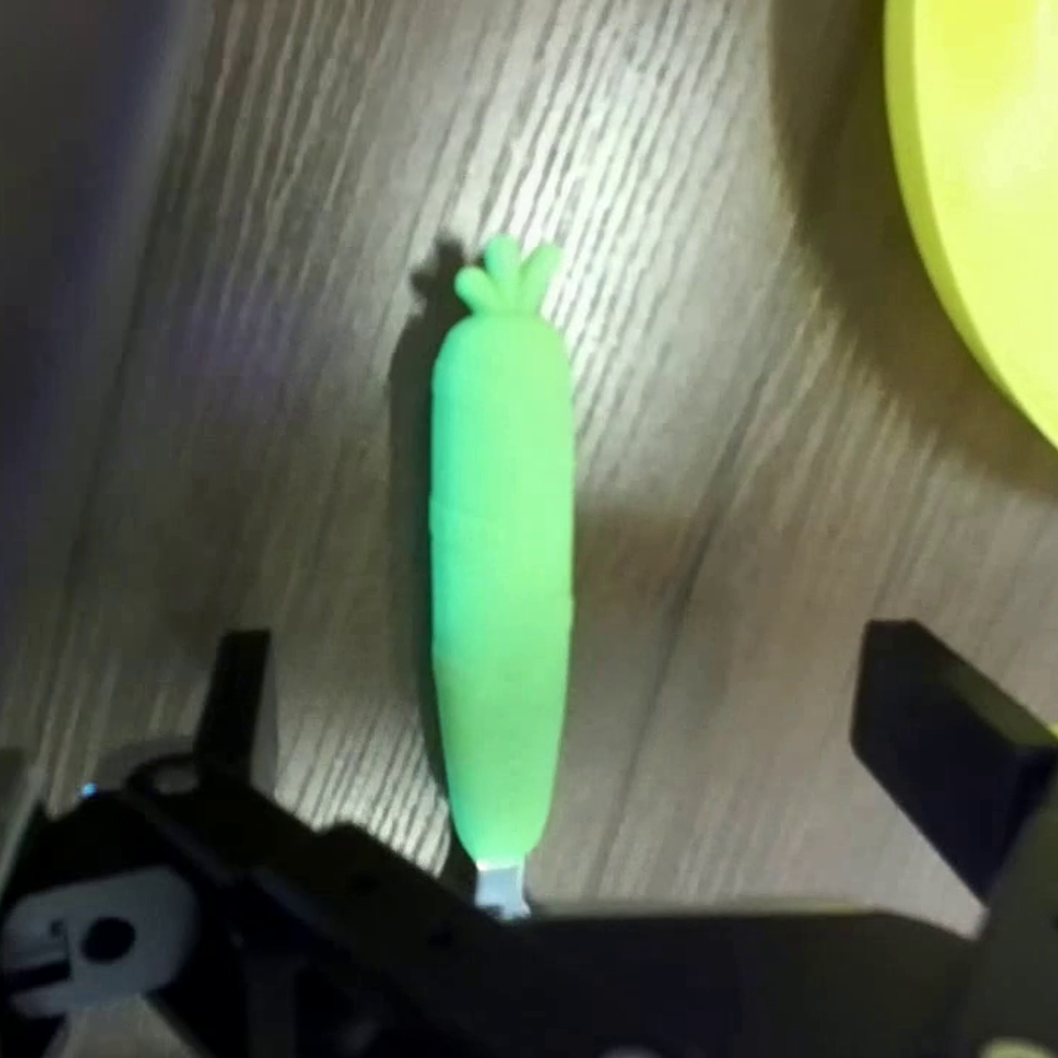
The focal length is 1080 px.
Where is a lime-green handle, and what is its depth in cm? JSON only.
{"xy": [501, 526], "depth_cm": 15.4}
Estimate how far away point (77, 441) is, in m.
0.156
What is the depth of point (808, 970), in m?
0.090
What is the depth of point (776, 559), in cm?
18.3
